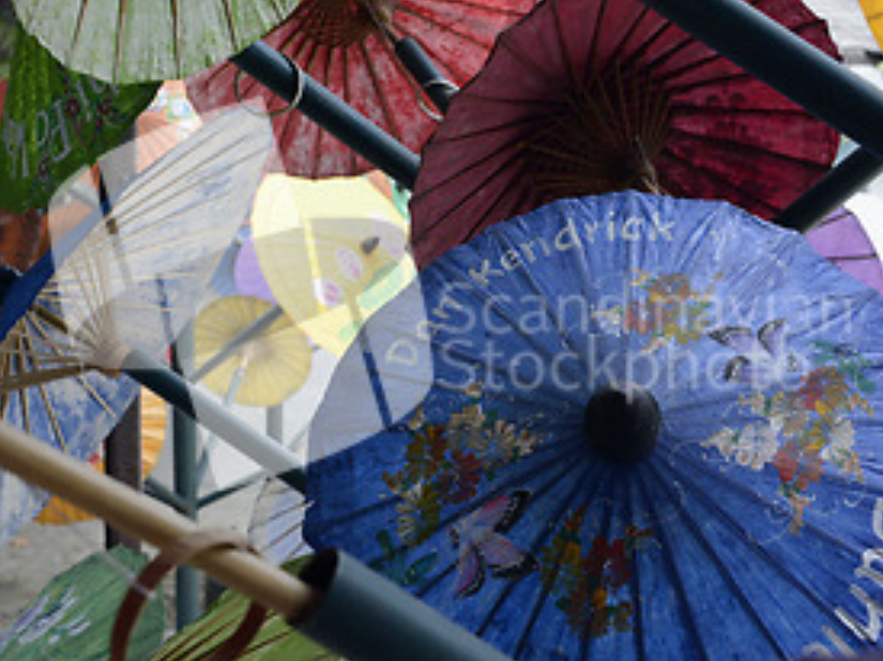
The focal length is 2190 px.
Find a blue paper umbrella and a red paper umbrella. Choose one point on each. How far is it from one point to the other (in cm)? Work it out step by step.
Blue paper umbrella: at (646, 450), depth ≈ 259.2 cm
Red paper umbrella: at (618, 113), depth ≈ 318.1 cm
Offset across the image ≈ 44.9 cm
Depth offset = 318.1 - 259.2 = 58.9 cm
Total distance = sqrt(offset across the image^2 + depth offset^2) = sqrt(44.9^2 + 58.9^2) = 74.1 cm
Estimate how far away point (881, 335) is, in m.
2.654
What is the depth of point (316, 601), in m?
1.790
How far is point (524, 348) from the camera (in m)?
2.636
